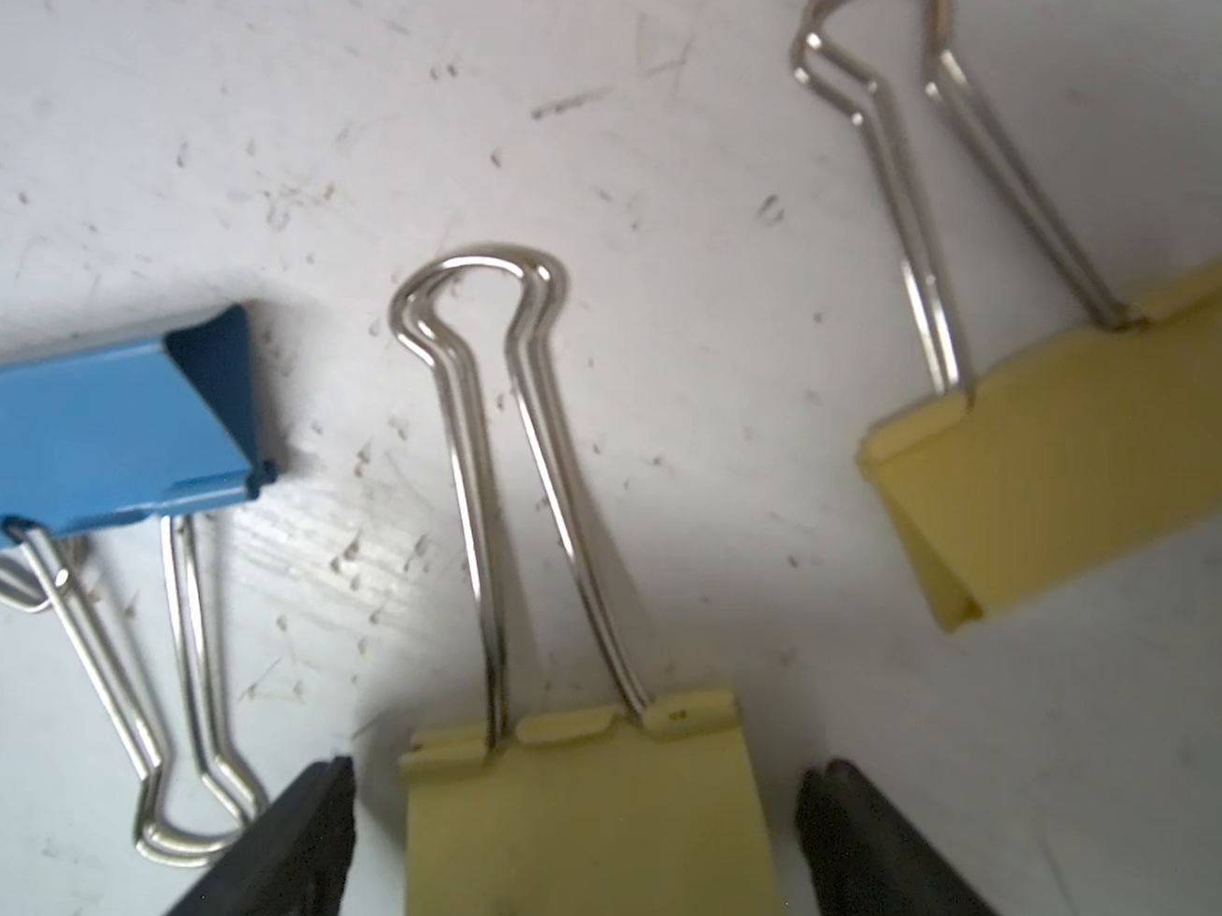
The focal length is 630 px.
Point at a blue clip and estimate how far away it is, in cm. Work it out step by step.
Pixel: (103, 435)
Edge pixels: (24, 360), (65, 535)
Size in the image = √((65 − 24)² + (535 − 360)²) = 180 px
Physical size ≈ 2.6 cm
Distance = focal length × physical size ÷ size in the image = 630 × 2.6 ÷ 180 = 9.1 cm
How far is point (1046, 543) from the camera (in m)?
0.07
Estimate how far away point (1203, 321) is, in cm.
8.1
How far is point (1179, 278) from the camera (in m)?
0.08
